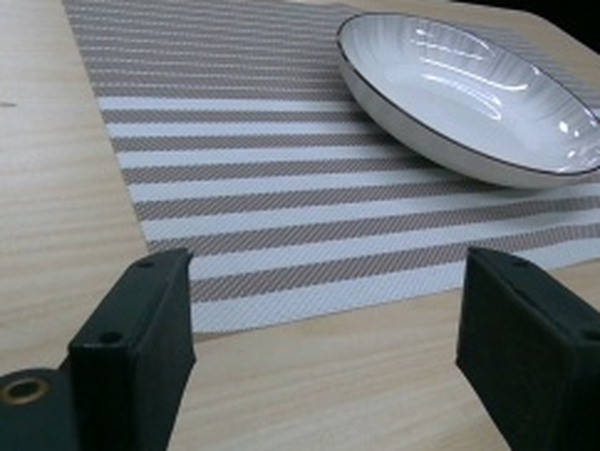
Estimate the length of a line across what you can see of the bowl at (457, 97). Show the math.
True size: about 17.1 cm
Edge pixels: (339, 40), (596, 168)
Size in pixels = sqrt((596 - 339)^2 + (168 - 40)^2) = 287 px
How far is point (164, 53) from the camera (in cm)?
32.0
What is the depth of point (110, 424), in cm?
7.1
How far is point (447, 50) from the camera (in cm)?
39.7
